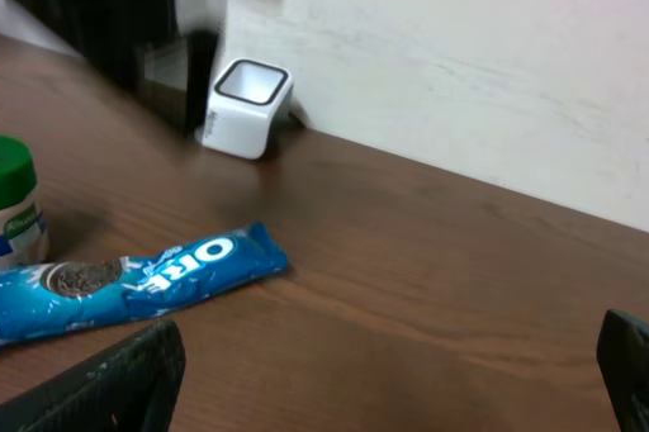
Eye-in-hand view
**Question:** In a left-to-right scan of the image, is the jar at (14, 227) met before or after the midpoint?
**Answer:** Before.

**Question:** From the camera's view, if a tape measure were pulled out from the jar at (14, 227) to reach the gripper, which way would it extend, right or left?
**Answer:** Right.

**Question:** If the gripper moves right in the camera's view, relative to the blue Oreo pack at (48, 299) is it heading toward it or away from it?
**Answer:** Away from it.

